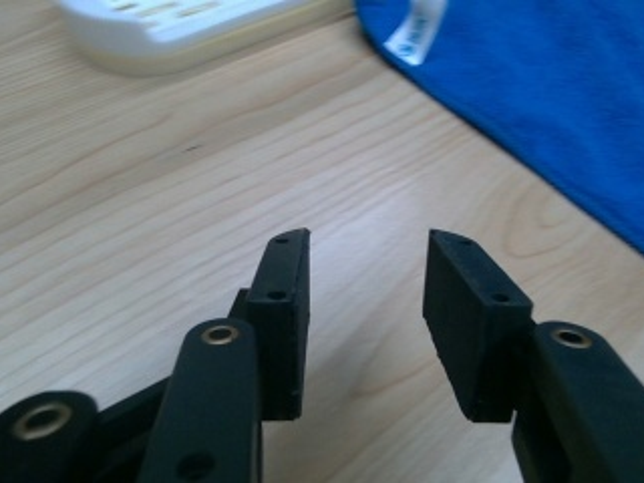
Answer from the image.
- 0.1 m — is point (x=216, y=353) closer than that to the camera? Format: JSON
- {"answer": true}
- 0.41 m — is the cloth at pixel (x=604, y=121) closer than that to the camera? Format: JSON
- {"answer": true}
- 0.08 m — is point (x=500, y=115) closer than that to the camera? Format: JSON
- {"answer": false}
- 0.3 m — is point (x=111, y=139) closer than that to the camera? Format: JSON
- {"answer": true}
